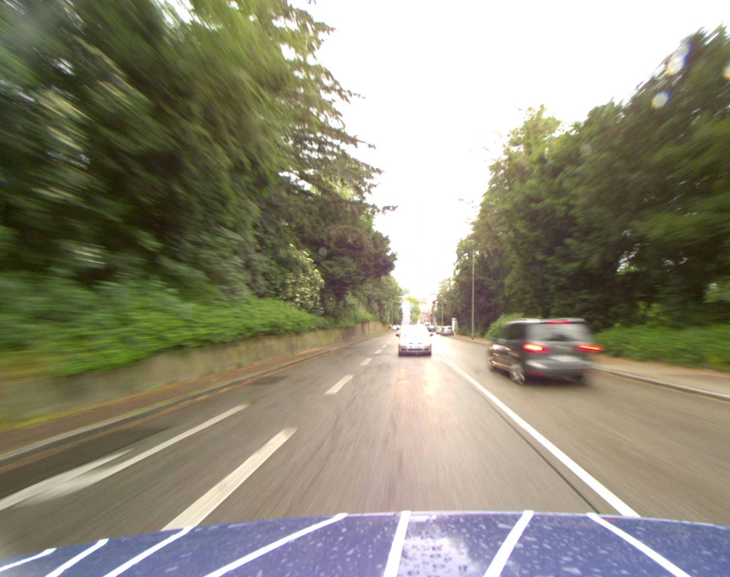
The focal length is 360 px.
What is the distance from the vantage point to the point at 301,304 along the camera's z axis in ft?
75.6

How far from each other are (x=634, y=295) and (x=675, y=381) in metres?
8.81

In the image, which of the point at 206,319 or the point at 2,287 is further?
the point at 206,319

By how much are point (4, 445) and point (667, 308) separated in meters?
16.4

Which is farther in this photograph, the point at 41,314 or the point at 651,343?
the point at 651,343

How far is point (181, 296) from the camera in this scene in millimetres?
12500

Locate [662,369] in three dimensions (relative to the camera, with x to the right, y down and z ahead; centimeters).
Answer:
(918, 245, 994)

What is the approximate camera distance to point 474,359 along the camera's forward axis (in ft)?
52.5

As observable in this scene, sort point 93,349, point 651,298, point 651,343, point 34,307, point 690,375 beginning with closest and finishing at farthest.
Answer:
point 34,307 → point 93,349 → point 690,375 → point 651,343 → point 651,298

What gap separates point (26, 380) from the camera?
6492 mm

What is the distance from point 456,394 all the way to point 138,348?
726 centimetres

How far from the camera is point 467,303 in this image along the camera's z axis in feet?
132

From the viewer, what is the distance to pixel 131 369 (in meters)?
8.52

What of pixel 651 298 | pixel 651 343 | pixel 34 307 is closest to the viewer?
pixel 34 307

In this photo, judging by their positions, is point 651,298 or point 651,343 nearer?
point 651,343

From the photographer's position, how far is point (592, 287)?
15.8 meters

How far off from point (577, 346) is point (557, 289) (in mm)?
11965

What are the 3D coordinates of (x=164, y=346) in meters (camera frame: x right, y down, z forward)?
(-4.88, 1.48, 9.56)

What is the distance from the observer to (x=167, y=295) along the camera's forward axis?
32.6ft

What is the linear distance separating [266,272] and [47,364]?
1338 centimetres

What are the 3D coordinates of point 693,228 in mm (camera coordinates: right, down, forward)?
(8623, -1595, 8757)

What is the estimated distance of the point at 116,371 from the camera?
310 inches

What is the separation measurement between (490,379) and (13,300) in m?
10.6
